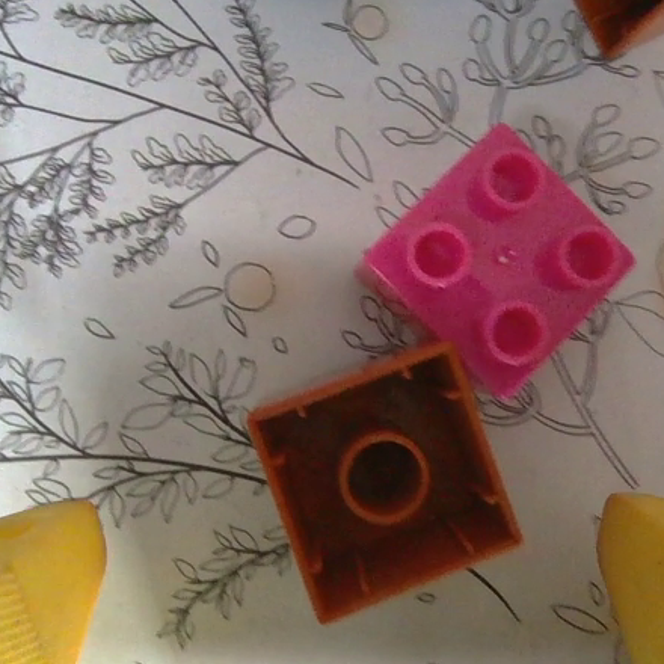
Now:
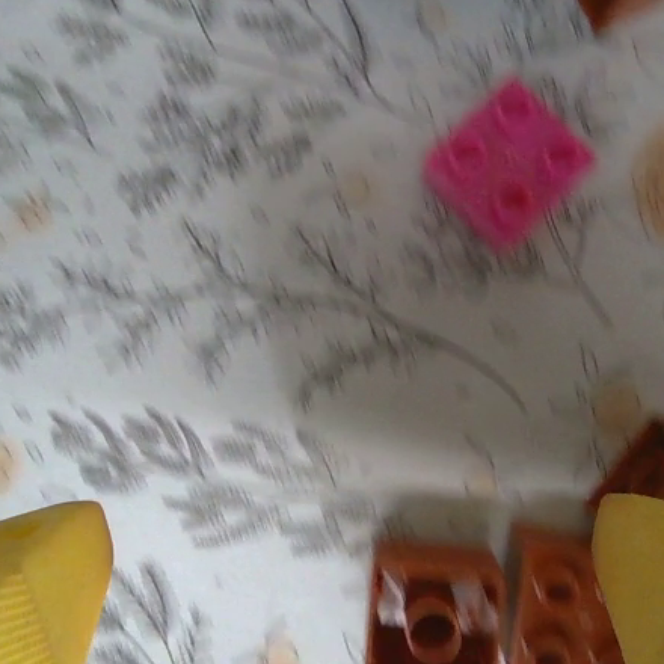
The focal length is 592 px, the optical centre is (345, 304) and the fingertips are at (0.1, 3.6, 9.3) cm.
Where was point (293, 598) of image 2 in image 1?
out of view
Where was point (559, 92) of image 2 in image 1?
[555, 142]
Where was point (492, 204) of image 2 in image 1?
[481, 330]
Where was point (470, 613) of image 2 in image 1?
out of view
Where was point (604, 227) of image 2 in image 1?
[621, 340]
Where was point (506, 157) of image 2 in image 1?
[499, 253]
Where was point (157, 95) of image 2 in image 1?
out of view
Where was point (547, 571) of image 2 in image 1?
out of view
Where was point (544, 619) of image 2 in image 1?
out of view
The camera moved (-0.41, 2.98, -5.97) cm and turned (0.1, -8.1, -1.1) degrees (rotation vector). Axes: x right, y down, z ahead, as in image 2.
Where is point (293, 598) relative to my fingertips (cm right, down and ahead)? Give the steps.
Same point in image 1: out of view, so can't triangulate
Depth ~ 16.3 cm
Right of the camera = (x - centre x) * depth / focal length = (293 - 345) * 16.3 / 592 = -1.4 cm
Down from the camera = (y - centre y) * depth / focal length = (598 - 304) * 16.3 / 592 = 8.1 cm
From the fingertips = (right, down, depth) - fingertips = (-1.4, 8.1, 16.3) - (0.1, 3.6, 9.3) = (-1.5, 4.5, 7.0) cm
Would the fingertips close on that exact spot? no
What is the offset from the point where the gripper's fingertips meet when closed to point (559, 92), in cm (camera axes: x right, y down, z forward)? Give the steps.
Same point in image 1: (555, 142)
Lens distortion: small
Without the rotation = (555, 142) rotated by (-0.1, 8.1, 1.1) degrees = (658, 138)
Disparity in x = 658 - 559 = 99 px
Pixels from centre = 658 - 345 = 313 px
Depth = (focal length * move right - pixels from centre * move ahead) / disparity = (592 * (-0.41) - 313 * (-5.97)) / 99 = (-242.72 - (-1868.61)) / 99 = 1625.89 / 99 = 16.4 cm
Right of the camera = (x - centre x) * depth / focal length = (559 - 345) * 16.4 / 592 = 5.9 cm
Down from the camera = (y - centre y) * depth / focal length = (92 - 304) * 16.4 / 592 = -5.9 cm
From the fingertips = (right, down, depth) - fingertips = (5.9, -5.9, 16.4) - (0.1, 3.6, 9.3) = (5.8, -9.5, 7.1) cm
Would the fingertips close on that exact spot? no
